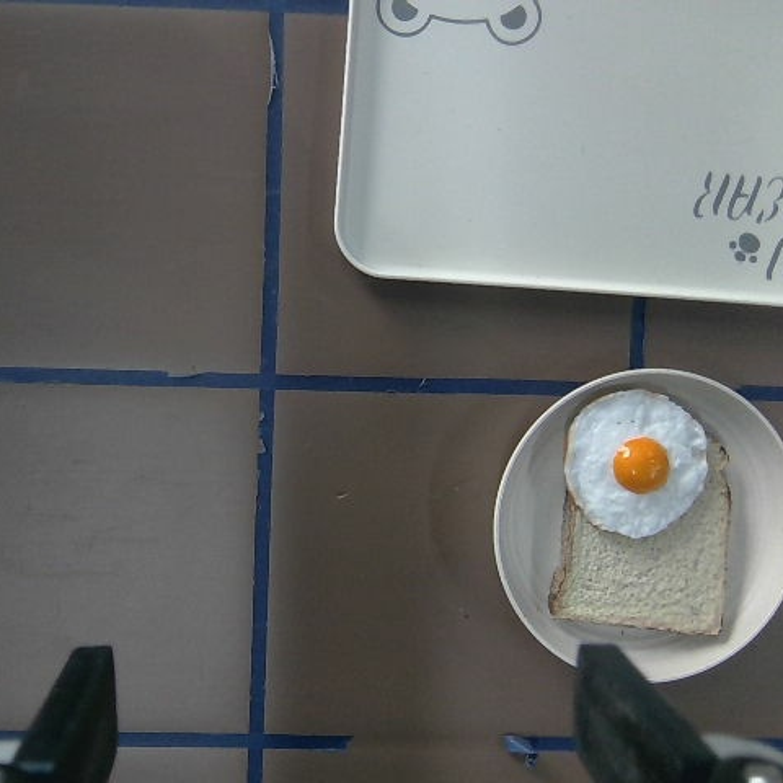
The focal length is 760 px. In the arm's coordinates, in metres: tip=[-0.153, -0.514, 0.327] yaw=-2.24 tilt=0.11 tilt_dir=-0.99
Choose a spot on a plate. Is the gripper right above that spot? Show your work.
Plate: pixel (762, 482)
Going straight down, the gripper lands at: (286, 479)
Offset right in the picture ≈ 0.300 m
Offset up in the picture ≈ -0.007 m
Picture right, in the arm's axes = (cos(yaw), sin(yaw)) = (cos(-2.24), sin(-2.24)) = (-0.620, -0.784)
Picture up, in the arm's axes = (-sin(yaw), cos(yaw)) = (0.784, -0.620)
Move = offset right × picture right + offset up × picture up = 0.300 × (-0.620, -0.784) + (-0.007) × (0.784, -0.620) = (-0.191, -0.231) m
Goal = tip + move = (-0.153, -0.514) + (-0.191, -0.231) = (-0.344, -0.745) m
Length of the move = √((-0.191)² + (-0.231)²) = 0.300 m
Lined up (within 0.02 m)? 0.300 ≥ 0.02, so no
